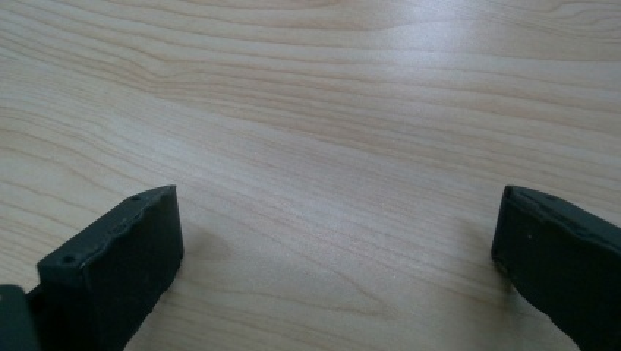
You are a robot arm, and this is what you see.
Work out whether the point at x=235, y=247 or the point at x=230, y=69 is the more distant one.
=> the point at x=230, y=69
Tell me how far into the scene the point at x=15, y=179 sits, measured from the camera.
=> roughly 109 mm
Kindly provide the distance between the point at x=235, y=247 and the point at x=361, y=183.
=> roughly 46 mm
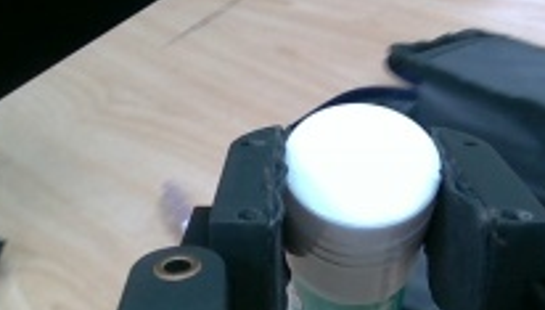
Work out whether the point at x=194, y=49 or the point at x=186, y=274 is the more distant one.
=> the point at x=194, y=49
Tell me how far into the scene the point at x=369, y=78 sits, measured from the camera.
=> roughly 373 mm
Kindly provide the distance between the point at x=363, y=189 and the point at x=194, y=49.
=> roughly 379 mm
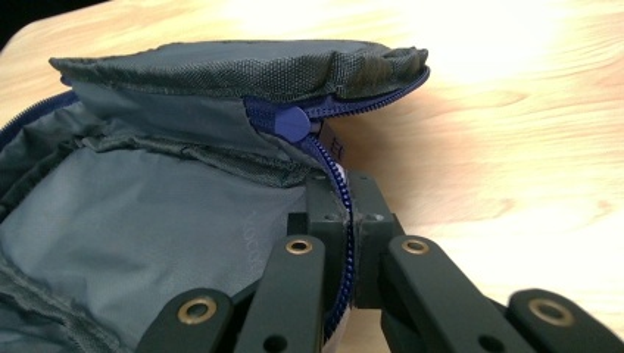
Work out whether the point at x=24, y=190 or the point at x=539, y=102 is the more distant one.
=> the point at x=24, y=190
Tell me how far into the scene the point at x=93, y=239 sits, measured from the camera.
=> roughly 170 mm
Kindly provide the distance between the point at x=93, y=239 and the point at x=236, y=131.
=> roughly 105 mm
